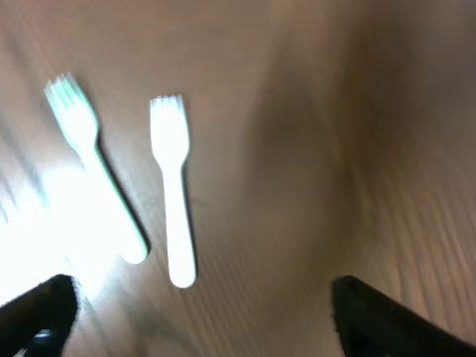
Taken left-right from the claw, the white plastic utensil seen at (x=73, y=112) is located 10.1 cm to the left.
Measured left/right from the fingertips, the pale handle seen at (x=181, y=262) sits 1.6 cm to the left.
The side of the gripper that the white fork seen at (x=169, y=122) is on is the left.
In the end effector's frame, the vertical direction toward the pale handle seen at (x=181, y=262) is down.
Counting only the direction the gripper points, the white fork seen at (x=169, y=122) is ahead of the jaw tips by 18.3 cm.
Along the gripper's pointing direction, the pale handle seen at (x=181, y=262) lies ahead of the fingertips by 14.7 cm.
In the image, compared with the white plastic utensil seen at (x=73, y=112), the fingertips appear lower.
